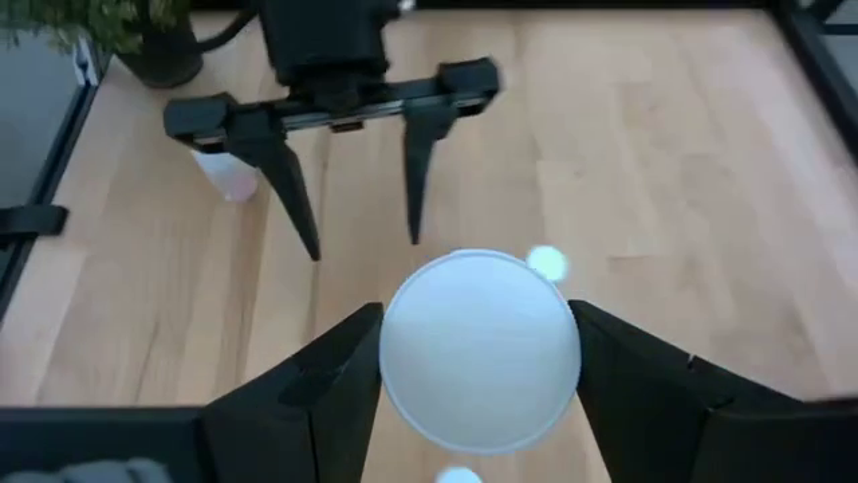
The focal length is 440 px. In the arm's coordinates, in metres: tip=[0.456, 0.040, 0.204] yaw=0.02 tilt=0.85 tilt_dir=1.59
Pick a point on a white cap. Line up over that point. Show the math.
White cap: at (480, 346)
Spot straight below the gripper: (473, 318)
Error right in the picture ≈ 0.000 m
Error up in the picture ≈ -0.009 m
Picture right, in the arm's axes = (cos(yaw), sin(yaw)) = (cos(0.02), sin(0.02)) = (1.000, 0.020)
Picture up, in the arm's axes = (-sin(yaw), cos(yaw)) = (-0.020, 1.000)
Move = error right × picture right + error up × picture up = 0.000 × (1.000, 0.020) + (-0.009) × (-0.020, 1.000) = (0.000, -0.009) m
Target = tip + move = (0.456, 0.040) + (0.000, -0.009) = (0.456, 0.031) m
Distance to move = √(0.000² + (-0.009)²) = 0.009 m
Lined up before the move (within 0.02 m)? 0.009 < 0.02, so yes
